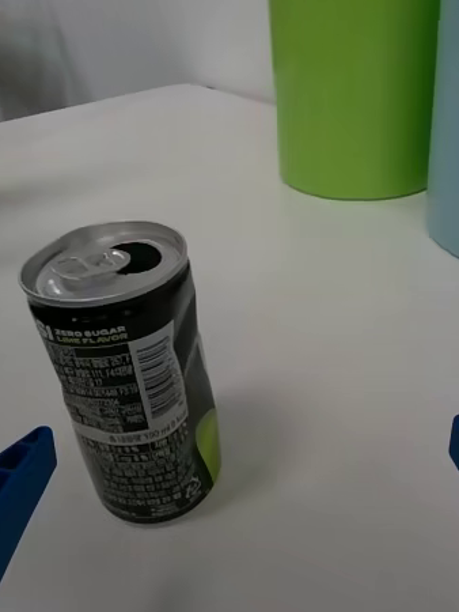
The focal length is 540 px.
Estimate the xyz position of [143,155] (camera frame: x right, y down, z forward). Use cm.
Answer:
(-9.5, -16.6, 58.9)

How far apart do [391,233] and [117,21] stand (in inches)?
36.71

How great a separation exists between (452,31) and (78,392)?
280 millimetres

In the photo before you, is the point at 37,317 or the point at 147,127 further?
the point at 147,127

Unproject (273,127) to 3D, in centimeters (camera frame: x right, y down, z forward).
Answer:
(5.3, -21.6, 63.8)

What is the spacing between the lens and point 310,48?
384 mm

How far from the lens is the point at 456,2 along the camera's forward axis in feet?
0.925

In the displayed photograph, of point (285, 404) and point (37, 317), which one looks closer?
point (37, 317)

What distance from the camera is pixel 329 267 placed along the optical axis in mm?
352

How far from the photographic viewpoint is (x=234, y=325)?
30.8 centimetres

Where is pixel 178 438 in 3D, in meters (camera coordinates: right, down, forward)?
(-0.018, 0.046, 0.188)

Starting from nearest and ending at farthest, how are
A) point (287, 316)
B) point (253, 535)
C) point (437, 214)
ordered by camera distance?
point (253, 535), point (287, 316), point (437, 214)

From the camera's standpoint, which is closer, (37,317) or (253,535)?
(37,317)

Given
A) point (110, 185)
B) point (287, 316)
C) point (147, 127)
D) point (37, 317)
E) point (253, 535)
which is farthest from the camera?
point (147, 127)

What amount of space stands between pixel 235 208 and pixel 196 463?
283mm

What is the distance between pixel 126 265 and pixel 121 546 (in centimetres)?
10.6

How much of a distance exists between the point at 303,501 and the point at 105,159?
0.481 m

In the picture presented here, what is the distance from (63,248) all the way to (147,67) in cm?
97.1

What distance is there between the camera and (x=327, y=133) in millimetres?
413

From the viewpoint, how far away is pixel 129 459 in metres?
0.185

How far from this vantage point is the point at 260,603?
0.178 metres

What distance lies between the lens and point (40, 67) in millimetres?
1701

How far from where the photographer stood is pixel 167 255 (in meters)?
0.173
